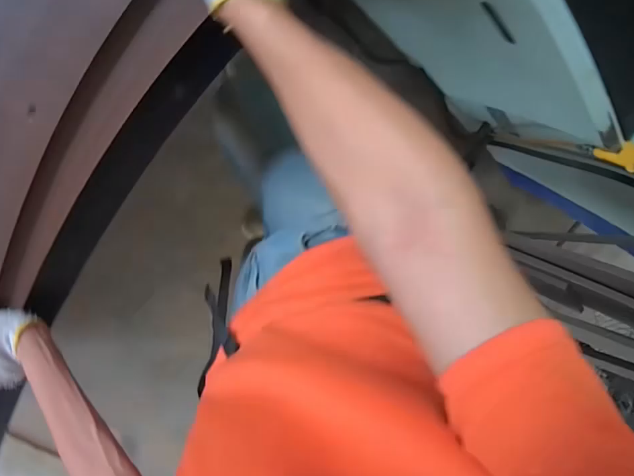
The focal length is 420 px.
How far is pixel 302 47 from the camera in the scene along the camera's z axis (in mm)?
272

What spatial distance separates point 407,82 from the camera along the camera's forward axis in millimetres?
1174

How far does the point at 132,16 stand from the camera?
1.042ft

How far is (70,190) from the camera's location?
380 mm

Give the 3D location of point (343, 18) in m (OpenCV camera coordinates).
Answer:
(0.078, -0.677, 1.147)

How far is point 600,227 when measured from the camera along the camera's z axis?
1.071 metres

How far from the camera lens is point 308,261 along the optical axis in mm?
502

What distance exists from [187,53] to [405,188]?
0.271m

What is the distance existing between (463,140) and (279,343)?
3.929 feet

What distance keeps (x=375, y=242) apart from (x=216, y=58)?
273 millimetres

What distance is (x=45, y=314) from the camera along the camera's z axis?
44.3 centimetres

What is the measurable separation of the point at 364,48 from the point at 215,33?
0.881 meters

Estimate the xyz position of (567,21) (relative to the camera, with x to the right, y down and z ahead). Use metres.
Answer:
(0.378, -0.333, 0.482)

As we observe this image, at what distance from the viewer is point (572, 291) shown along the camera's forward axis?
2.632ft

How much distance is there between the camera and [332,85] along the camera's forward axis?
0.845ft

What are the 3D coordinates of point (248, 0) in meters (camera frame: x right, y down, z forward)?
(-0.060, -0.202, 0.307)

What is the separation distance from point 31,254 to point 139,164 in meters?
0.168
